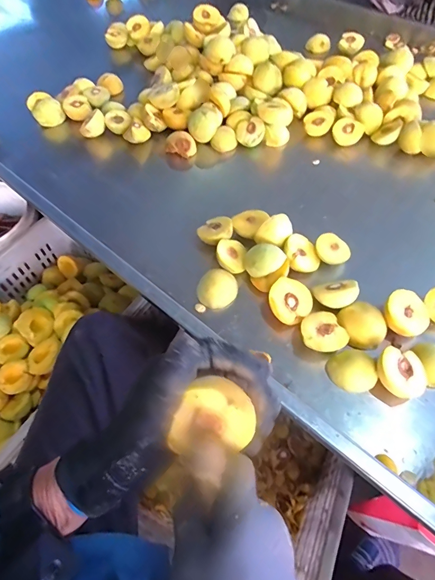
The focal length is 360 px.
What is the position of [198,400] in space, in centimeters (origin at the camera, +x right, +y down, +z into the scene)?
(-1.3, 7.6, 24.8)

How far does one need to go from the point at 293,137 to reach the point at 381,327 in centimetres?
53.0

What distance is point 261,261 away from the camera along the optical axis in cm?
55.3

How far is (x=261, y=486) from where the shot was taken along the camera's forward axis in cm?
72.1

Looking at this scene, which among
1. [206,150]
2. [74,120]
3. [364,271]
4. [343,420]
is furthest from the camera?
[74,120]

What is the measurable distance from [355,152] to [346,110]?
101 millimetres

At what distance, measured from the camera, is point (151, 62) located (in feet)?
3.164

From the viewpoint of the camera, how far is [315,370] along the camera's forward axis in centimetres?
50.7

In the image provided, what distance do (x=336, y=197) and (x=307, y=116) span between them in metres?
0.233

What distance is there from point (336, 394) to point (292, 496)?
1.141 ft

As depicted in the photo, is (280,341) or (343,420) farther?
(280,341)

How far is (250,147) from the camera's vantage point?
78.1 centimetres

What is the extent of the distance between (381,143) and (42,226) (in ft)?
2.597

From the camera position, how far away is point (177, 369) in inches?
9.02

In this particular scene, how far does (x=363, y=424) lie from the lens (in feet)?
1.499

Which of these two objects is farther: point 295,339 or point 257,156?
point 257,156

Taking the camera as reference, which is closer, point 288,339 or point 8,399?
point 288,339

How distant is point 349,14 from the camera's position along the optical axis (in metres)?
1.108

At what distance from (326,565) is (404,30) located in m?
1.306

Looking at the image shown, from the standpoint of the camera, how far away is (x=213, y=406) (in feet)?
0.815

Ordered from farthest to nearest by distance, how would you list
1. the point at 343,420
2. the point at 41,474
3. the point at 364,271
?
the point at 364,271
the point at 343,420
the point at 41,474

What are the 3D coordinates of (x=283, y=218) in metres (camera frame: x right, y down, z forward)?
(0.108, -0.117, 0.588)

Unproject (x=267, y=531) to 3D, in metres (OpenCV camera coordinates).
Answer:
(0.032, 0.154, 0.230)
